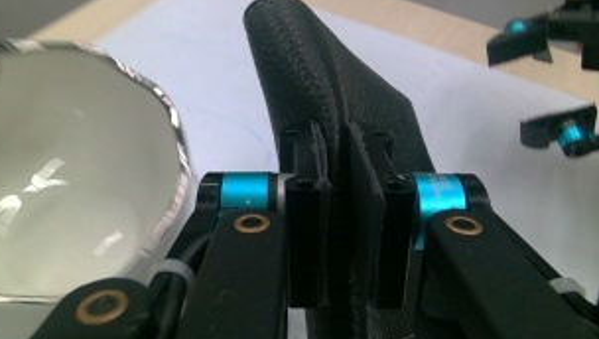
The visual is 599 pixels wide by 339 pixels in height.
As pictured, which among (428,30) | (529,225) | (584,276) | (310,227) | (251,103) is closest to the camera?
(310,227)

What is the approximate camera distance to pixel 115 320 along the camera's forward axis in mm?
57

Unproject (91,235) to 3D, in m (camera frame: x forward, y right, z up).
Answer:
(0.245, -0.120, -0.038)

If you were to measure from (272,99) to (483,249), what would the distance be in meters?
0.081

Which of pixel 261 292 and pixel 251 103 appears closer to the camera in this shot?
pixel 261 292

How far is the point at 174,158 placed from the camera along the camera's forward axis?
20.7cm

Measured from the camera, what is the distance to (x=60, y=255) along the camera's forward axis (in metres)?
0.236

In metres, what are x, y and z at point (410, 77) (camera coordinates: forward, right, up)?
(0.393, 0.102, 0.085)

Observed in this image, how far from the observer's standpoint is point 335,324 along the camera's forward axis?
96 mm

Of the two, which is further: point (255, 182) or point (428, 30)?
point (428, 30)

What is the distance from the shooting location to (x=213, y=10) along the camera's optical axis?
1.420ft

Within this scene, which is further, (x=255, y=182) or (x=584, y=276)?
(x=584, y=276)

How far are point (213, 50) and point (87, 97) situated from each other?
19.0 cm

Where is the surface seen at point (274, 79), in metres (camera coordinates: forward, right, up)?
(0.131, -0.008, 0.028)

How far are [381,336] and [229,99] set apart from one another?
27.5cm

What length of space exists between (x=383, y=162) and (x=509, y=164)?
28.2 cm

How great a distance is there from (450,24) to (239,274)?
501 mm

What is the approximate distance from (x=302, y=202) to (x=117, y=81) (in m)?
0.166

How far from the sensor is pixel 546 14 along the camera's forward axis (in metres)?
0.297

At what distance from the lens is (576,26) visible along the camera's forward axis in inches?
11.24

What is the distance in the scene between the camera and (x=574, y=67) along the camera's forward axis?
1.455ft

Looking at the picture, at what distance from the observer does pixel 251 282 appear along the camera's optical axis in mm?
62

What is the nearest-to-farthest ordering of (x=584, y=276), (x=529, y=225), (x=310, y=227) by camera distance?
(x=310, y=227)
(x=584, y=276)
(x=529, y=225)
